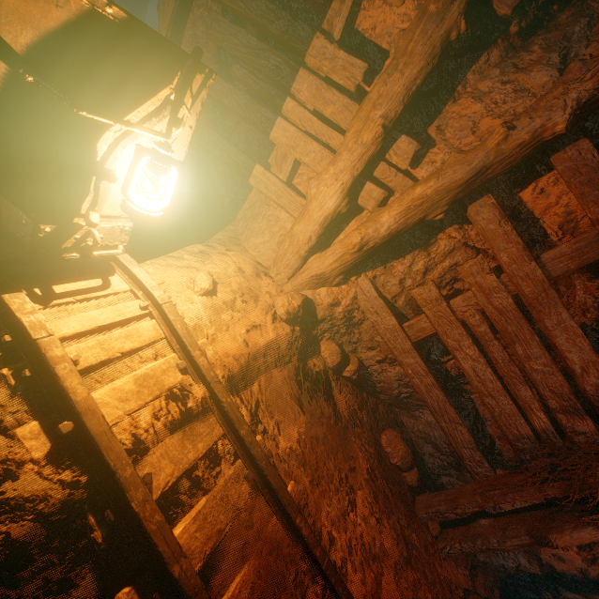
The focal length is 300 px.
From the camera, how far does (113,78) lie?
1.33m

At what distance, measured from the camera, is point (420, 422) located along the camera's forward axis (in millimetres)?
4243

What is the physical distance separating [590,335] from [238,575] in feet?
12.1

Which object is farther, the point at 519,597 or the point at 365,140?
the point at 519,597

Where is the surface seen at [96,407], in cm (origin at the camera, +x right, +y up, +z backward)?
(-98, -52, -144)

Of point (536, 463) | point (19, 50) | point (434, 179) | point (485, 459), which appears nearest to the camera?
point (19, 50)

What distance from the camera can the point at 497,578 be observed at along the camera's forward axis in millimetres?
4166

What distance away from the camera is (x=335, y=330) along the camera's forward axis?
3565 mm

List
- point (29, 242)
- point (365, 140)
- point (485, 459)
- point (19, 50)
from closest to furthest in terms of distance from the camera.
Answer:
1. point (19, 50)
2. point (29, 242)
3. point (365, 140)
4. point (485, 459)

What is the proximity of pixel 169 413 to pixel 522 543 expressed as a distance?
3.76 metres

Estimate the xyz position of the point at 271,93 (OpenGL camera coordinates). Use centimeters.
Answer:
(-30, 221, -322)

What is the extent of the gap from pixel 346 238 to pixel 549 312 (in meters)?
1.95

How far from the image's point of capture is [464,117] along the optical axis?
2.84 metres

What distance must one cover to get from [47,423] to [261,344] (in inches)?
61.8

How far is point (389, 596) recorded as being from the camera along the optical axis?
2.29 m

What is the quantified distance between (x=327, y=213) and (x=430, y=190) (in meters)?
0.96

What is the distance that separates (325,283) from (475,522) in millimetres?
3154

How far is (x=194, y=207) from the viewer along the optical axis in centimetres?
414

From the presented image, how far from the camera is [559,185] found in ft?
8.72

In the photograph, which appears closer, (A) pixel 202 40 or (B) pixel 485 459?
(B) pixel 485 459

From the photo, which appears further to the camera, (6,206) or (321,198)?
(321,198)

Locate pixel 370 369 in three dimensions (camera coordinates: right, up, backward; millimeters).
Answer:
(930, -918, -3950)

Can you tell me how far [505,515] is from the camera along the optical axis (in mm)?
3248
